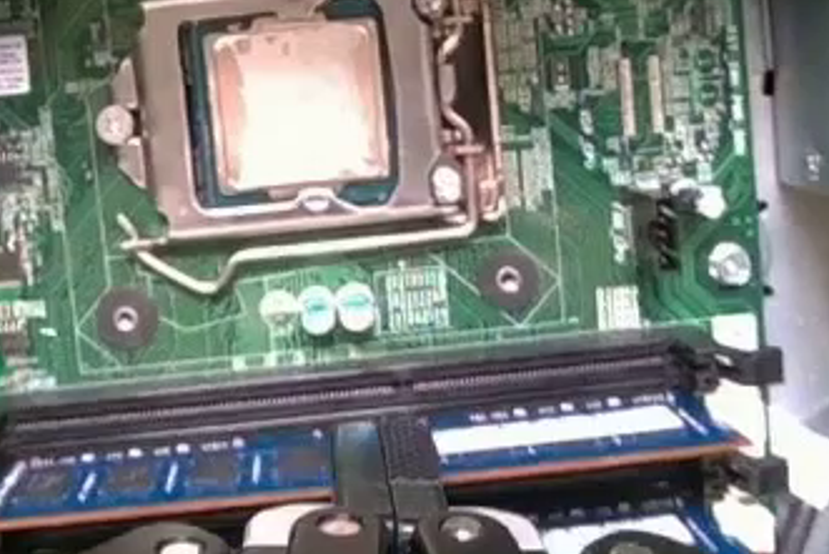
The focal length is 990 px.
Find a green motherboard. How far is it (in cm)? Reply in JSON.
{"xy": [324, 51], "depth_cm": 18.6}
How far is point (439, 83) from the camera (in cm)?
18.8
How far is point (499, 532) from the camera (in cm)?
12.0
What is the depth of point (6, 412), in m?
0.19
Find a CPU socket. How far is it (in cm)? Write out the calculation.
Location: (324, 114)
Opposite edges: (118, 153), (493, 101)
Apparent size = sqrt((493 - 118)^2 + (153 - 101)^2) = 379 px
Actual size ≈ 7.2 cm
Depth = focal length * actual size / apparent size = 990 * 7.2 / 379 = 18.8 cm
